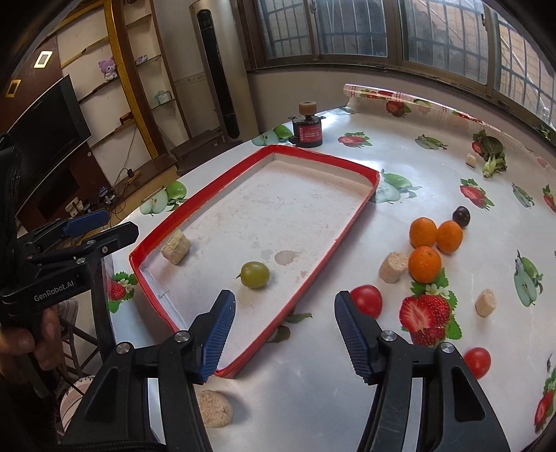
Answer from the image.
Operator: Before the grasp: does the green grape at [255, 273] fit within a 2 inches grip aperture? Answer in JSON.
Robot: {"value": true}
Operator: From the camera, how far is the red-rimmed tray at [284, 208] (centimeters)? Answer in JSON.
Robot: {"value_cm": 27.7}
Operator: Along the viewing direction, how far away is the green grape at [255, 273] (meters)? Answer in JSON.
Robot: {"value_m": 0.193}
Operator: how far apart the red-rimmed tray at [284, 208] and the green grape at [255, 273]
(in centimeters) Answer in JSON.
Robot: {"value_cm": 11.4}
